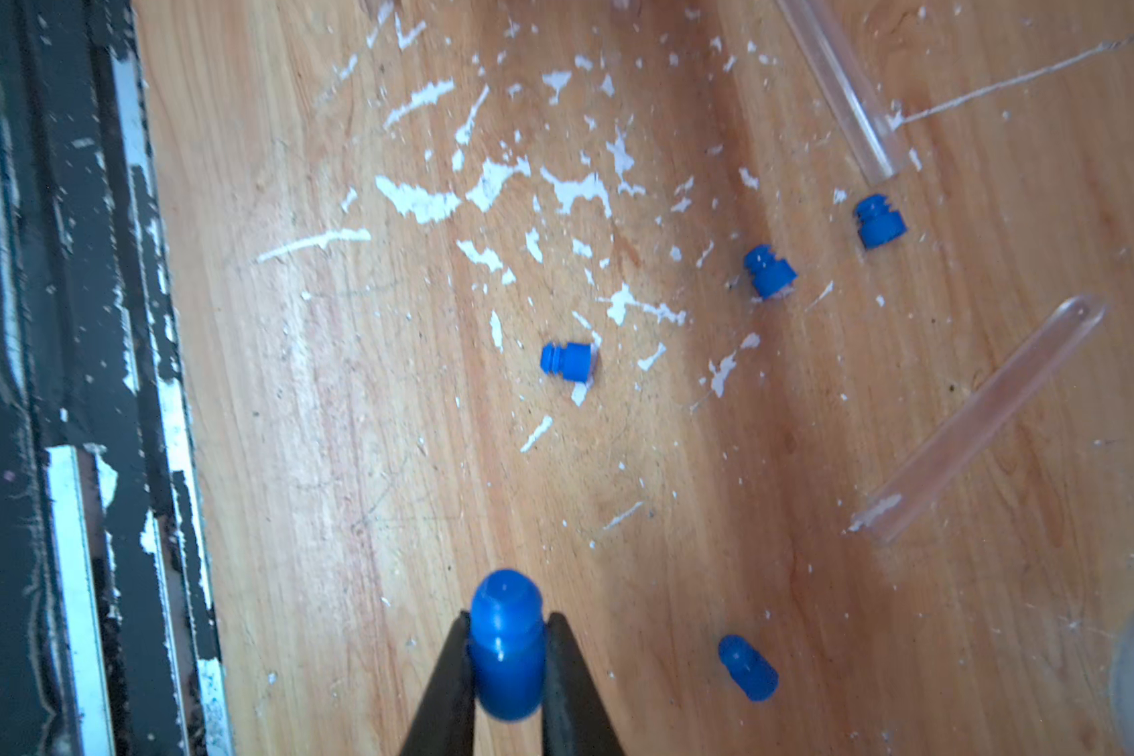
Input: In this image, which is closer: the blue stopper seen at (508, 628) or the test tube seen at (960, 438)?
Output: blue stopper
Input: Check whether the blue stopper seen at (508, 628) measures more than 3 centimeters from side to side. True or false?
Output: False
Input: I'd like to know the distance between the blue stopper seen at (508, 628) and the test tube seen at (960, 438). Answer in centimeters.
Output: 24
